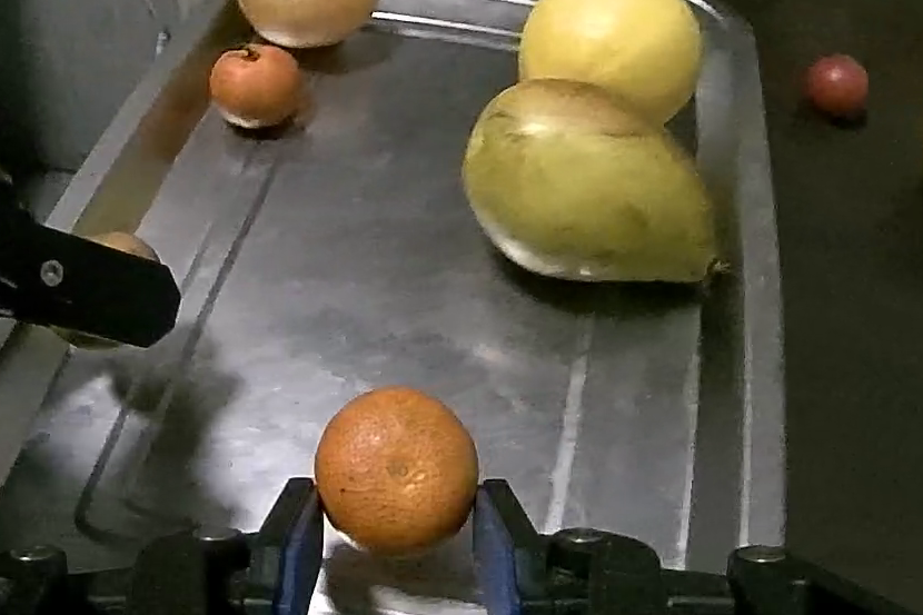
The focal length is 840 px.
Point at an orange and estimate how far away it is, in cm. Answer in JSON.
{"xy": [397, 470], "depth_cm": 13.7}
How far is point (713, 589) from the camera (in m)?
0.090
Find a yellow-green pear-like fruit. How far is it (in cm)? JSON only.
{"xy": [584, 187], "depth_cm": 19.7}
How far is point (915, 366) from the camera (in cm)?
21.7
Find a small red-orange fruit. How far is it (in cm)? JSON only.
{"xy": [258, 83], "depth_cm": 25.6}
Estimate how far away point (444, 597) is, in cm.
17.9
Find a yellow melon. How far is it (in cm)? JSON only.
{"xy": [612, 37], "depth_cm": 22.8}
